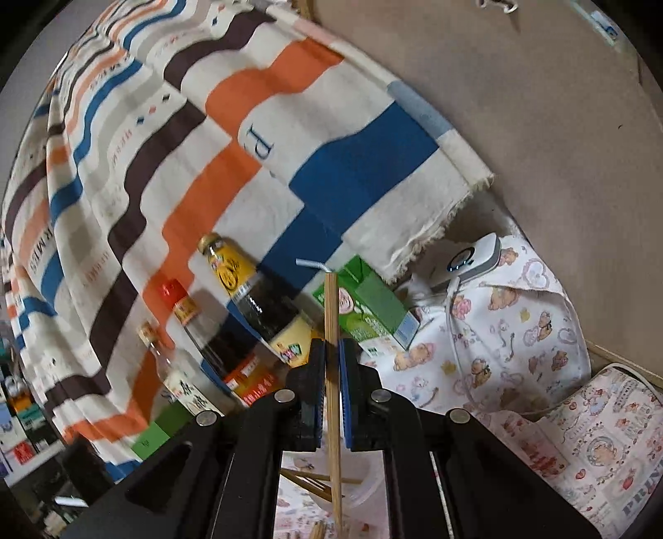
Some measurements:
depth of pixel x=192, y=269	30.9 centimetres
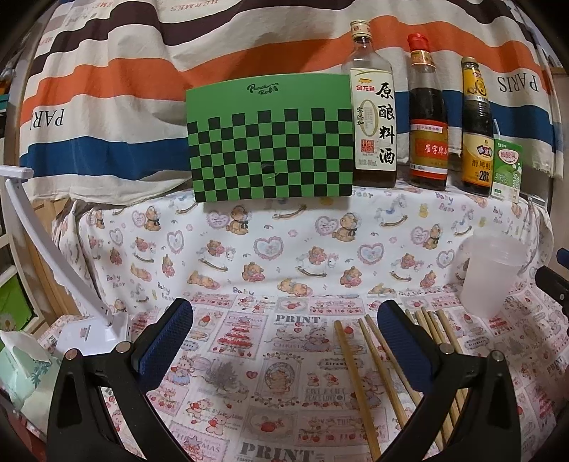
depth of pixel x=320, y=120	19.1 centimetres
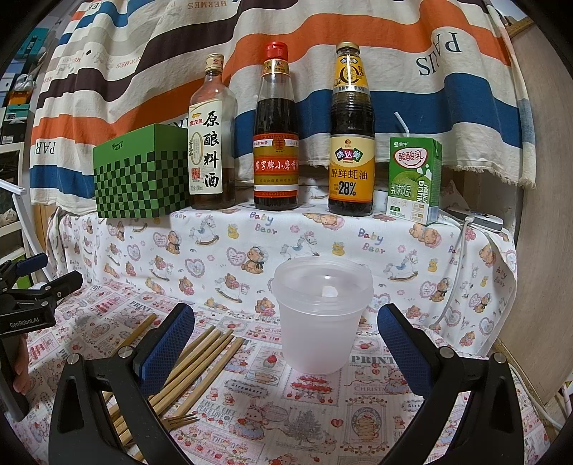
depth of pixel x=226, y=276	30.0 centimetres
